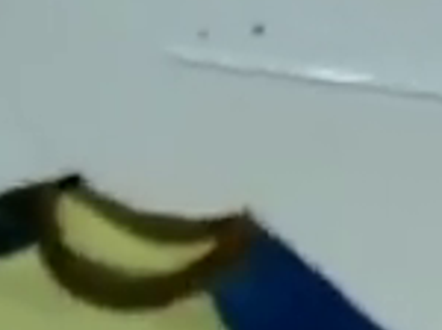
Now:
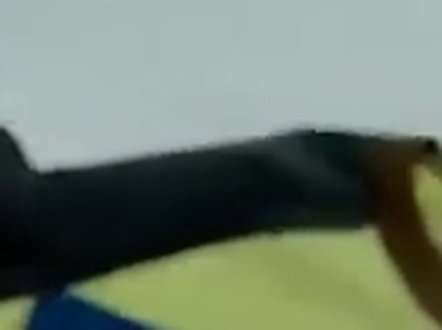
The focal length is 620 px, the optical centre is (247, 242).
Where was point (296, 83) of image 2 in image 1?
[3, 159]
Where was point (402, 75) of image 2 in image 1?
[67, 130]
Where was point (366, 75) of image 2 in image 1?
[45, 138]
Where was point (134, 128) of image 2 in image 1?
out of view
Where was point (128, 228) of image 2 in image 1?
out of view
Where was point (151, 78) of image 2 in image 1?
out of view
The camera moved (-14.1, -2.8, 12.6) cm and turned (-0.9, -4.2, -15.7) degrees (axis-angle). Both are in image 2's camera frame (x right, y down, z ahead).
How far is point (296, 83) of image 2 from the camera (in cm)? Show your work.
In image 1: (3, 159)
Lens distortion: too large to triangulate
Estimated depth ≈ 28.9 cm
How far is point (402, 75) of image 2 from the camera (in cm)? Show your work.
In image 1: (67, 130)
Lens distortion: too large to triangulate
Estimated depth ≈ 28.2 cm
